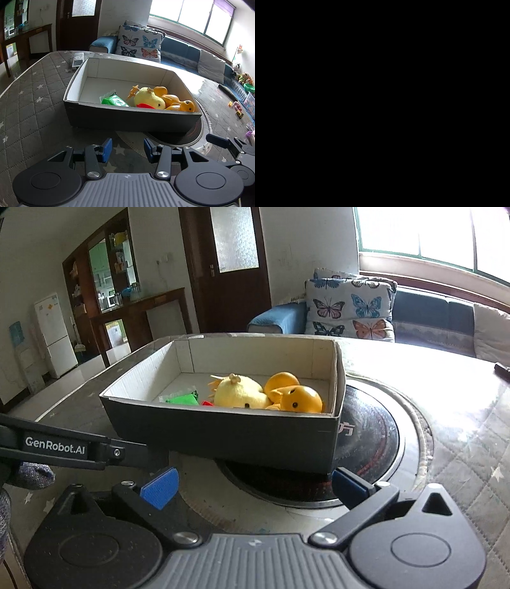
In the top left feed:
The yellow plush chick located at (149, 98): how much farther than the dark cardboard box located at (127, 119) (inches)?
Looks like 1.7 inches.
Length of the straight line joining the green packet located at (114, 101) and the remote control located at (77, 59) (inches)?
They're about 12.4 inches apart.
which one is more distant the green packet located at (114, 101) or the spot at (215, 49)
I think the spot at (215, 49).
